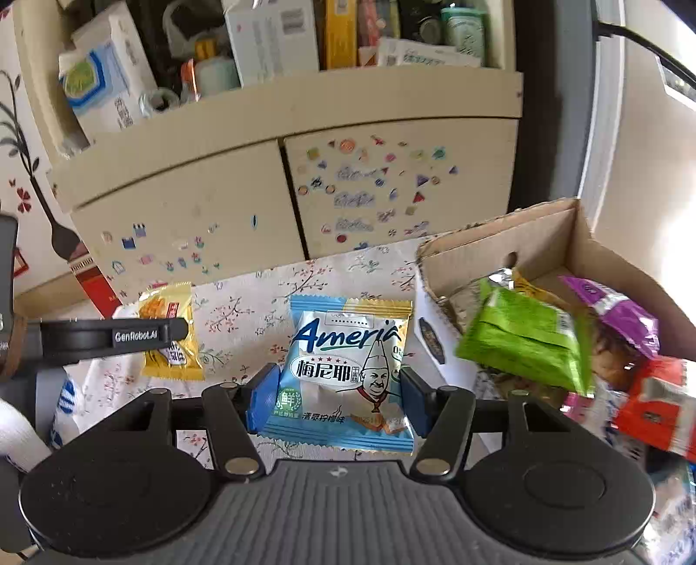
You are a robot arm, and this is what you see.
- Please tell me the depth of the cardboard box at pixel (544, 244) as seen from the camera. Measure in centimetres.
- approximately 25.5 centimetres
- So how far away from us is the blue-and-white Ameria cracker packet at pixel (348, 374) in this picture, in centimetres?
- approximately 12.4 centimetres
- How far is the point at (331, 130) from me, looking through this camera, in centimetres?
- approximately 28.0 centimetres
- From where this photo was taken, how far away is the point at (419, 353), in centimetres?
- approximately 25.1 centimetres
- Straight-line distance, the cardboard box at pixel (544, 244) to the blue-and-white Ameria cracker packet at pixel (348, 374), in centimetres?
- approximately 24.3 centimetres
